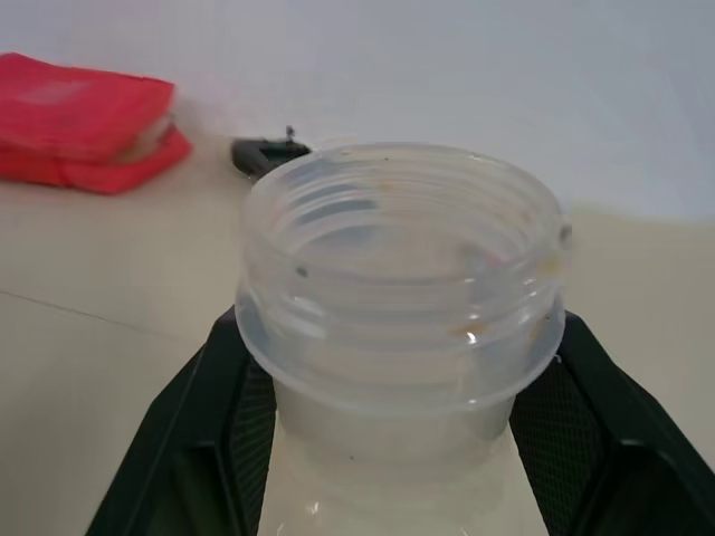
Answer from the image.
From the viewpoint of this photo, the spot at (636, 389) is 62 mm away.
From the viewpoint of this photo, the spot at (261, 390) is 68 mm away.
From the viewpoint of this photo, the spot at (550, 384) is 69 mm away.
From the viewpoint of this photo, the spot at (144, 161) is 508 mm away.
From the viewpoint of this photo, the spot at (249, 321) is 69 mm away.
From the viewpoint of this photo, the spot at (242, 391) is 61 mm away.
